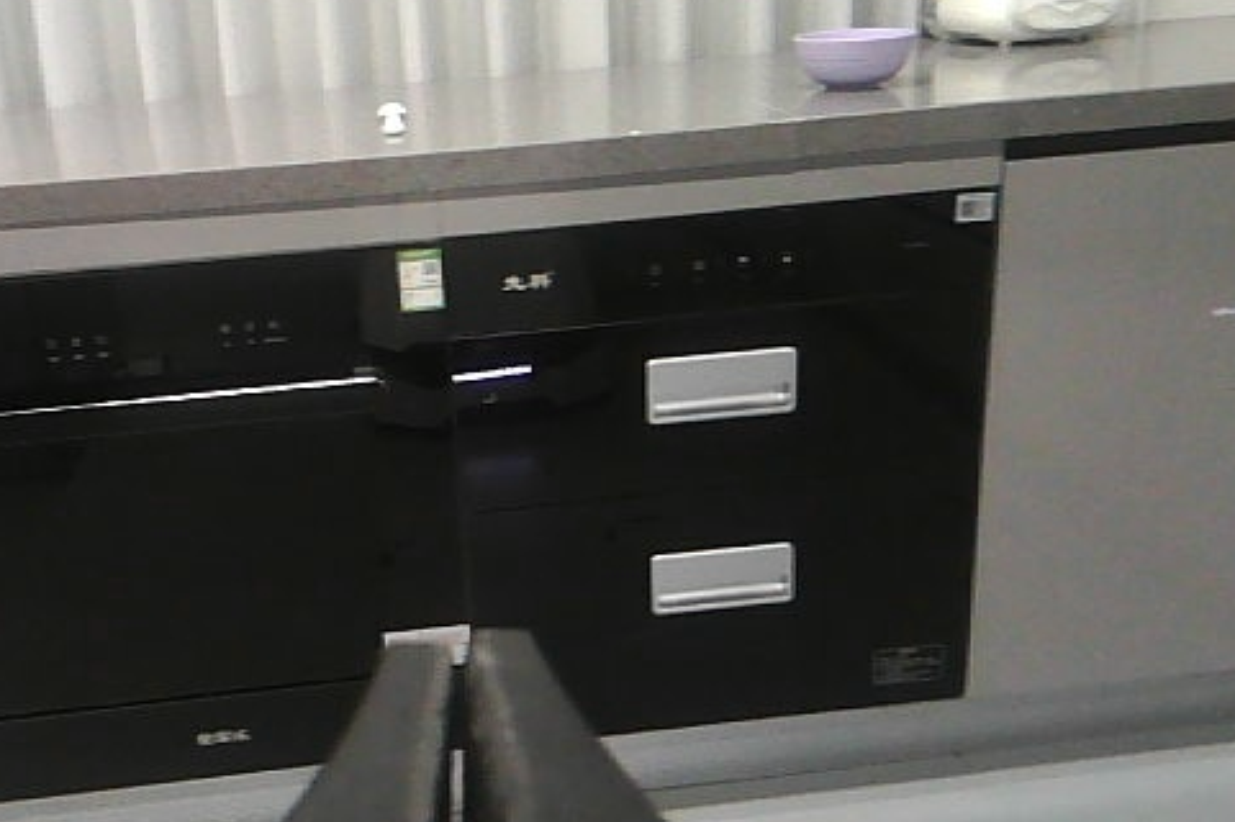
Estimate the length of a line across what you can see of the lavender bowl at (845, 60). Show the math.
Physical span ~ 11.4 cm
Opposite edges: (799, 60), (907, 60)
Apparent span = 907 - 799 = 108 px
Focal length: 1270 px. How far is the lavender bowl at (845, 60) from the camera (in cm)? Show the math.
Depth = focal length * physical span / apparent span = 1270 * 11.4 / 108 = 134.1 cm
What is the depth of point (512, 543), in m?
1.423
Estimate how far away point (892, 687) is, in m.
1.539
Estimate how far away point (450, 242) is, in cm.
129.5
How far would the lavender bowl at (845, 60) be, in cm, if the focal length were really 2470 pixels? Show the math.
Depth = focal length * physical span / apparent span = 2470 * 11.4 / 108 = 260.7 cm
